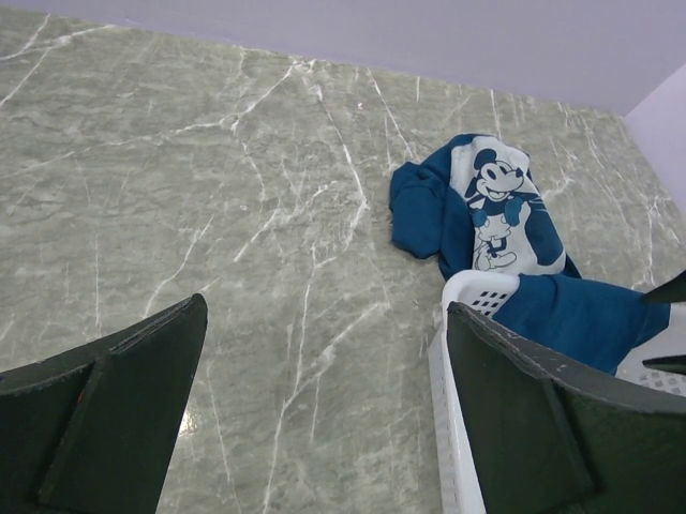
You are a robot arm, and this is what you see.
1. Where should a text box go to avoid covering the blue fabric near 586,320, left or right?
left
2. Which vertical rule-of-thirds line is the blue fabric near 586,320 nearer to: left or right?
right
